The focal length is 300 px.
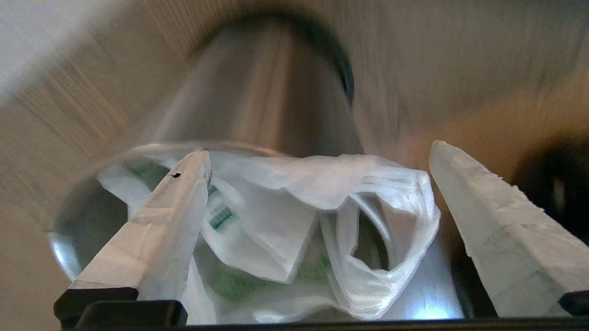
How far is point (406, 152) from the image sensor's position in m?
0.50

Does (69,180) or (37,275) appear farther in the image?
(37,275)

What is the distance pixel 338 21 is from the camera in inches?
15.24

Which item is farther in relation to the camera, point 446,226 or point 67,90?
point 446,226

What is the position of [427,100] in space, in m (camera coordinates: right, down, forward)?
(0.201, -0.104, 0.447)

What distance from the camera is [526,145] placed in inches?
19.12

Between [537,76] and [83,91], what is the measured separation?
2.207 feet

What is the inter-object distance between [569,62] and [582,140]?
0.12m

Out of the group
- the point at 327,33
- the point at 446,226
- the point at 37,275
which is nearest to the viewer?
the point at 327,33

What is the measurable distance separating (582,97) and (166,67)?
61.6cm

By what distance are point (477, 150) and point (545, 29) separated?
0.19 metres

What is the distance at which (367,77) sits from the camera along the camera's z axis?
429 millimetres

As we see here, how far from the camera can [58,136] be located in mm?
499

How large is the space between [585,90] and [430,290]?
500 mm

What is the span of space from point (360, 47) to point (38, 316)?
1.08 m

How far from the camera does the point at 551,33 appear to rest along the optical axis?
0.39 metres

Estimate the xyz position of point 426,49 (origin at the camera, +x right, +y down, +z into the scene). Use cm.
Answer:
(18.2, -16.4, 40.6)

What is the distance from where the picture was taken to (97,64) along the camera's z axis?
43.0 centimetres

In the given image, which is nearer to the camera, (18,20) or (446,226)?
(18,20)

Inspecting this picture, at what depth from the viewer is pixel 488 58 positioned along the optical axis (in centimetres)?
41.2

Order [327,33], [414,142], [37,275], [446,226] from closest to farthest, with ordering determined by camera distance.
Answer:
1. [327,33]
2. [414,142]
3. [446,226]
4. [37,275]

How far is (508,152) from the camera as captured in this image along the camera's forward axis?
495 millimetres

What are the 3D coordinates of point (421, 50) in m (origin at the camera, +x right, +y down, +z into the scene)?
(0.175, -0.163, 0.407)
